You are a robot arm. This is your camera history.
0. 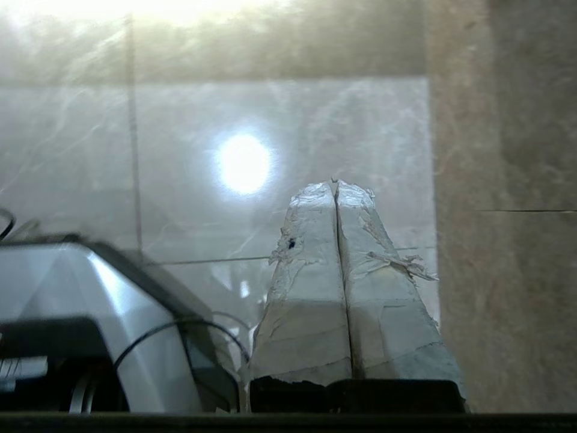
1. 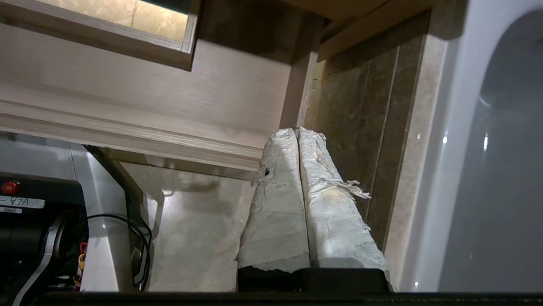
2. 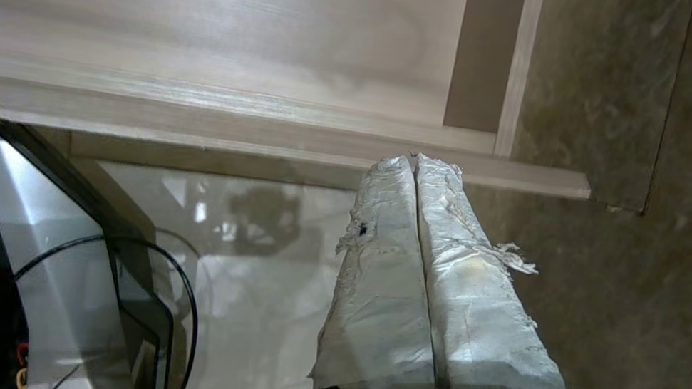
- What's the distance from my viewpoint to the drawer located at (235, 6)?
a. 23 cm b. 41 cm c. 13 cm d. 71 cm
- b
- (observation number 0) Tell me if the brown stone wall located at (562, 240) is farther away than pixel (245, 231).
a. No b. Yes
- a
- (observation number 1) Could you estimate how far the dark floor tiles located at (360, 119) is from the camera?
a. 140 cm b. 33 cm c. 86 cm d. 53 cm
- d
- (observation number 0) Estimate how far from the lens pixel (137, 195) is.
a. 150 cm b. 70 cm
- b
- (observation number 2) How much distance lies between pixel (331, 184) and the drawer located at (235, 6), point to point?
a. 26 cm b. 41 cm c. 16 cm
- b
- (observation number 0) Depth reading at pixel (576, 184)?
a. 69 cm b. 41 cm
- b
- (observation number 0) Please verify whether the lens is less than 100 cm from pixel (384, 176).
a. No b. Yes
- b
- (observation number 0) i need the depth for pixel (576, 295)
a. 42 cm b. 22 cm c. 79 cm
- a
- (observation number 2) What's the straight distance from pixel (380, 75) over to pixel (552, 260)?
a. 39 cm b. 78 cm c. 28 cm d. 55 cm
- c
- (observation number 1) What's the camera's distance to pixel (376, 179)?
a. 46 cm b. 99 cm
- a
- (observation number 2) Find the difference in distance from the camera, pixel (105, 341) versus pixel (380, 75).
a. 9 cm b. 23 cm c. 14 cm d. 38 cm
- a
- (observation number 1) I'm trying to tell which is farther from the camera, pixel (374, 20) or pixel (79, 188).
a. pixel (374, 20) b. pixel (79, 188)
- b
